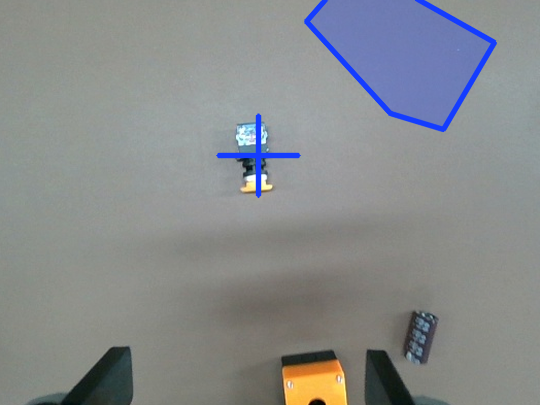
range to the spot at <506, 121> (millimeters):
503
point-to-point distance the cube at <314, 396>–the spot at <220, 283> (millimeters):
177
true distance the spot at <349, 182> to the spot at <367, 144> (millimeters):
52
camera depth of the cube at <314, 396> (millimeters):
459
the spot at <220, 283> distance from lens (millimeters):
510
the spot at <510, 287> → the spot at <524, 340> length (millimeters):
79
